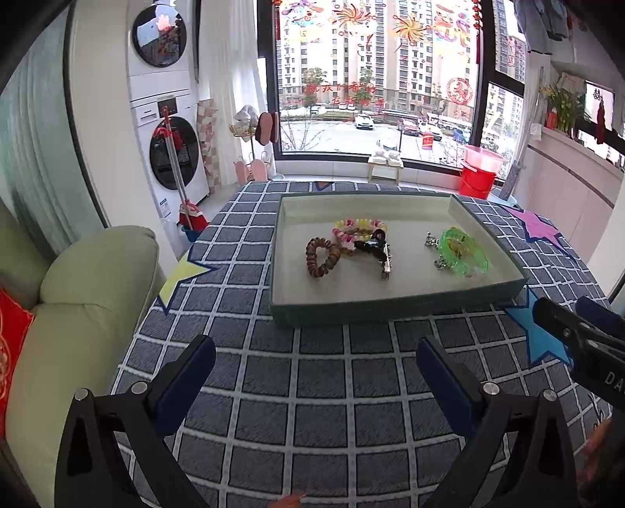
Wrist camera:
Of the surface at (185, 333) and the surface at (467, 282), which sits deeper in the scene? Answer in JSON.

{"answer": "surface at (467, 282)"}

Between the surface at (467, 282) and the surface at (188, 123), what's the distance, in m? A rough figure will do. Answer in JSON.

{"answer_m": 1.79}

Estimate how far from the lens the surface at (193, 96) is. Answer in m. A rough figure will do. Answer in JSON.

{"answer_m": 1.23}

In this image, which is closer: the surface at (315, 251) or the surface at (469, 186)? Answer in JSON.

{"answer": "surface at (315, 251)"}

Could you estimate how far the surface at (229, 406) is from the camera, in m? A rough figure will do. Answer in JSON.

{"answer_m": 0.16}

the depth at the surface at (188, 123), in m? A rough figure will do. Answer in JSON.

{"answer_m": 1.28}

